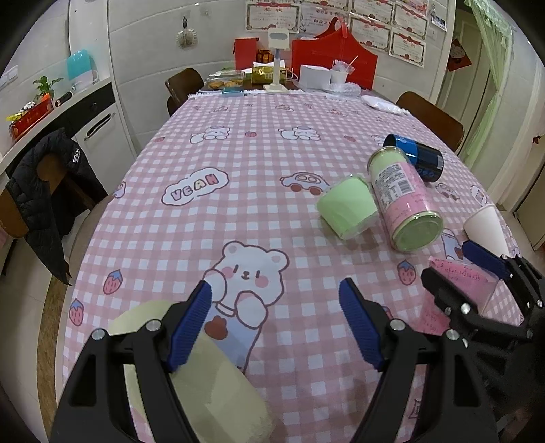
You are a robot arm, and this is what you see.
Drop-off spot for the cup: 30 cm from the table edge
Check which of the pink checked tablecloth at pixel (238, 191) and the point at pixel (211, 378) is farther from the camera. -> The pink checked tablecloth
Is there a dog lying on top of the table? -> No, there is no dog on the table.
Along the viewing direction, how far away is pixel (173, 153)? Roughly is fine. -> 325 mm
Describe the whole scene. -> A long table covered with a pink and white checked cloth with cartoon bears stands in a room with pale walls. Cups and cans sit on its right side, a large pale green cup lies in front, and assorted items are gathered at the far end. Brown chairs stand around the table, and sheets that look like calendars hang on the back wall.
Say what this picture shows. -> Black gripper fingers with blue pads reach over a table with a checked cloth, where cups and cans are placed.
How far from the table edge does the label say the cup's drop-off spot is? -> The label says it is 30 cm from the table edge.
